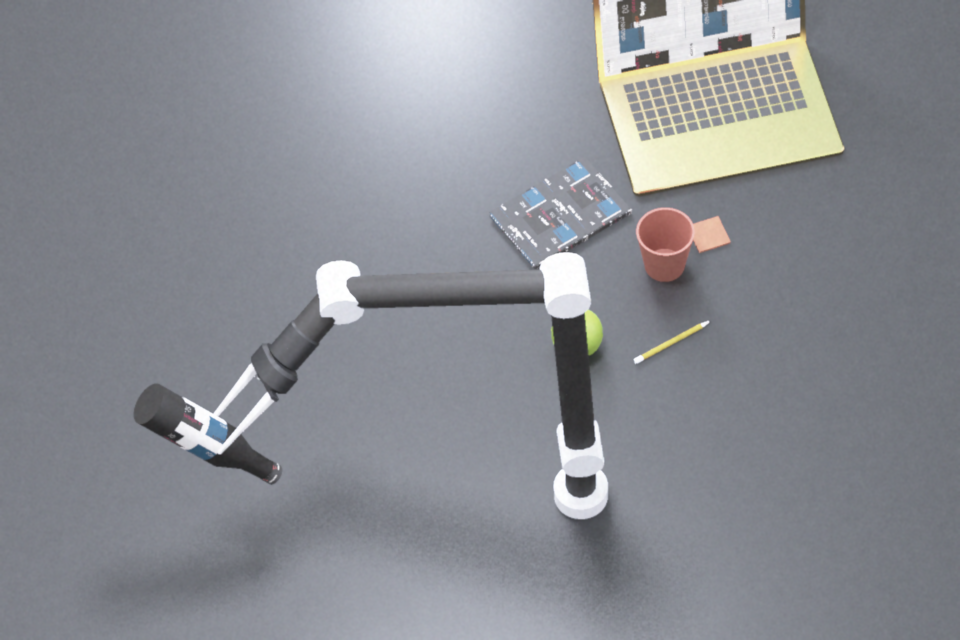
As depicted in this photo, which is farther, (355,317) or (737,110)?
(737,110)

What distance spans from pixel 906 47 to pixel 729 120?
0.315 meters

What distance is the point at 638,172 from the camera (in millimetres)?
5150

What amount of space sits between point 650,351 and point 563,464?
331 mm

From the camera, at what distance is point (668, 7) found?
517.7 cm

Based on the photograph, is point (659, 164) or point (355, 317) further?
point (659, 164)

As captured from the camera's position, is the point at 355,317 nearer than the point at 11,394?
Yes

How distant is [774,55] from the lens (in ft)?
17.269

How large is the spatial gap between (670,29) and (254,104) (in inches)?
25.62

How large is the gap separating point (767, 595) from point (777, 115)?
2.713 ft

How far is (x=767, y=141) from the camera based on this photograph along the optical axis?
517.5cm

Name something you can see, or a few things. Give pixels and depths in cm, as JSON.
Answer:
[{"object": "laptop", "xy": [710, 89], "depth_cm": 523.1}, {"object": "bottle", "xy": [200, 433], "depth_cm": 456.3}]

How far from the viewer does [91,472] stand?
490.3 cm

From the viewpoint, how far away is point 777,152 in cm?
516.3

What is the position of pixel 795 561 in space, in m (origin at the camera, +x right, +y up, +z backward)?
(0.443, -0.339, -4.788)

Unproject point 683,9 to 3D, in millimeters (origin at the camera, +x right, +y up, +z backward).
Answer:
(310, 473, -5186)

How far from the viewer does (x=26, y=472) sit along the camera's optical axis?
4.906m

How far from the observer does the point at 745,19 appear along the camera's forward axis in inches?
205.71
